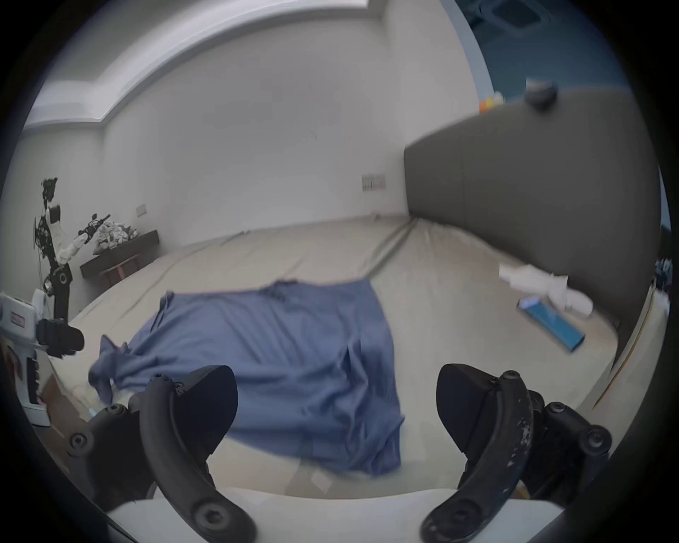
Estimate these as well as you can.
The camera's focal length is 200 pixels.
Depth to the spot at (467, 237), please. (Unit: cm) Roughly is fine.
about 70cm
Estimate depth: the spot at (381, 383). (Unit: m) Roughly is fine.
about 0.22m
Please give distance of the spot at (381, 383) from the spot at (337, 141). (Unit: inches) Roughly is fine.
about 58in
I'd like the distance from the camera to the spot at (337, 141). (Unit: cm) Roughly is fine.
about 124cm
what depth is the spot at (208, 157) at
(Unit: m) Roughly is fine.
about 1.19m
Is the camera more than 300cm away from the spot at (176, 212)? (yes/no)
no
